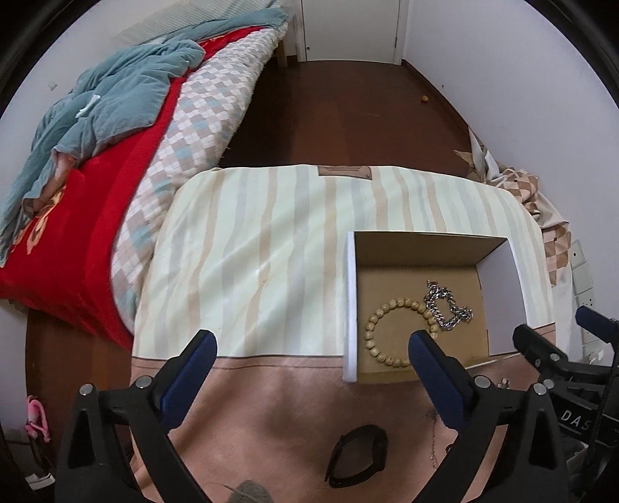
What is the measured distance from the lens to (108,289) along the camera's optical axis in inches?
9.00

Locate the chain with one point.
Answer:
[445, 310]

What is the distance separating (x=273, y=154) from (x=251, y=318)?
94.2cm

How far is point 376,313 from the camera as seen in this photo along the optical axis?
9.12 inches

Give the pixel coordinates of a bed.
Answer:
(116, 162)

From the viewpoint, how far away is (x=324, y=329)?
232 millimetres

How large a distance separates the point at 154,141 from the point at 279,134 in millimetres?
829

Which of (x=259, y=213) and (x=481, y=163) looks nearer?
(x=259, y=213)

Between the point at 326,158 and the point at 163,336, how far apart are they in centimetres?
93.8

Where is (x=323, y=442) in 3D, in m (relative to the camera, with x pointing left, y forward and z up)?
(-0.012, 0.185, -0.177)

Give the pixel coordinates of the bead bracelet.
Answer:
(391, 306)

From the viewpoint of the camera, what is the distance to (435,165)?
0.935 m

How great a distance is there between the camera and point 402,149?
0.976 meters

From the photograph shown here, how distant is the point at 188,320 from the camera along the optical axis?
0.236 m

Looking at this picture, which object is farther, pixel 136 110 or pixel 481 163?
pixel 481 163

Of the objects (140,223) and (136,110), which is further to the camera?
(136,110)

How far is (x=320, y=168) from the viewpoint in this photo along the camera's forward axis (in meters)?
0.315

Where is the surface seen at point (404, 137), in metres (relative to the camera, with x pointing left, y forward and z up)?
(-0.474, 1.018, 0.636)

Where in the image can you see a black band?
[358, 455]

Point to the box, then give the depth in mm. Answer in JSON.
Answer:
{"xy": [351, 306], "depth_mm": 171}

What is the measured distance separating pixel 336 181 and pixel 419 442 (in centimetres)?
33.0

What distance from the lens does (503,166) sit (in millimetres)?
670
